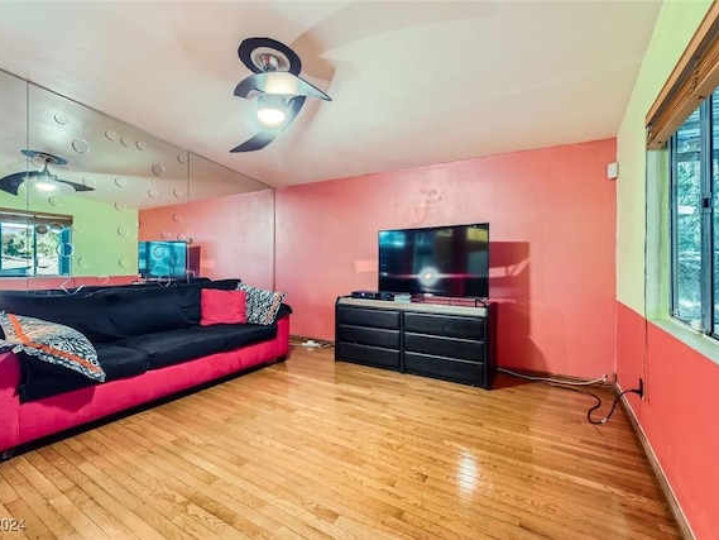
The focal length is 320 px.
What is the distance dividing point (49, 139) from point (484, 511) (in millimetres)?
3973

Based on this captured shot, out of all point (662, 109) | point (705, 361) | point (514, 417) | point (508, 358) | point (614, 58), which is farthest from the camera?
point (508, 358)

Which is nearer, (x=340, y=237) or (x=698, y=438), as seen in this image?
(x=698, y=438)

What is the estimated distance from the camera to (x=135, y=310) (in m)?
2.87

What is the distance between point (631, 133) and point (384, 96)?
1.74m

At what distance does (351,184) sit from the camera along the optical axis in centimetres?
410

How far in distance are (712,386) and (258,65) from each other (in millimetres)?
2434

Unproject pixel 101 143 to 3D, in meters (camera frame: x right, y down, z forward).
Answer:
(-2.33, -1.15, 2.87)

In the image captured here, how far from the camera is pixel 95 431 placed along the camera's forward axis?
204cm

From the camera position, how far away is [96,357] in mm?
2047

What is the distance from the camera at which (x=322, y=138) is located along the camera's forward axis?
2.96 m

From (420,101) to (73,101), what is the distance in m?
2.60

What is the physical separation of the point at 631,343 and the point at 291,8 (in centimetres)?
290

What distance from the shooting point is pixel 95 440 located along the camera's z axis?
76.2 inches

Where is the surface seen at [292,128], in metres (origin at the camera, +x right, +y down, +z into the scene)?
(-0.58, -1.23, 2.75)

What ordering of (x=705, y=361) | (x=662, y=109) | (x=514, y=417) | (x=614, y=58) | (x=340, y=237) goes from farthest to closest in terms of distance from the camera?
(x=340, y=237) → (x=514, y=417) → (x=614, y=58) → (x=662, y=109) → (x=705, y=361)

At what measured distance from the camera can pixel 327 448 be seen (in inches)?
74.2

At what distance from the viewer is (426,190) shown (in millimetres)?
3626

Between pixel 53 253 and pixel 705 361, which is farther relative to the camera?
pixel 53 253

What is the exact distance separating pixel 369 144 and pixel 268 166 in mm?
1399

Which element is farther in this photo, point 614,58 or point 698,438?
point 614,58

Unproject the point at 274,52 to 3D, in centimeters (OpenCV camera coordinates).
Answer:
(-44, -114, 166)

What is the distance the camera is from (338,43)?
1.73 m
